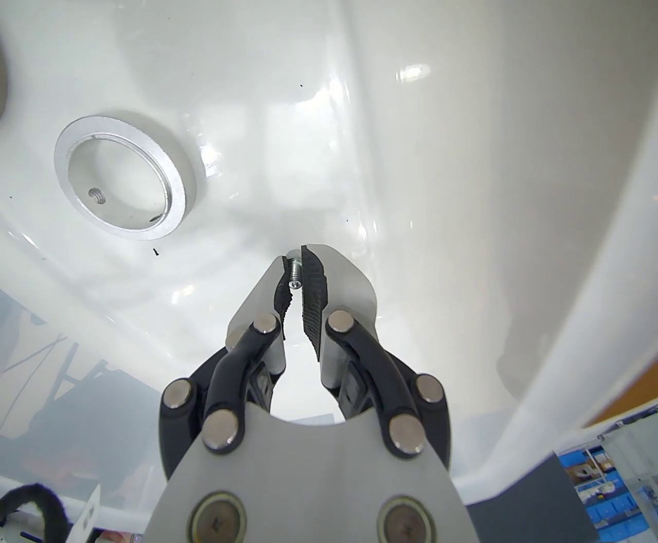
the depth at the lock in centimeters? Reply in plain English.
No lock in view, so I can't say.
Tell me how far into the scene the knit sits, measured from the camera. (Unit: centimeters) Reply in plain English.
No knit in view, so I can't say.
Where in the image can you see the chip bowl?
This photo doesn't show any chip bowl.
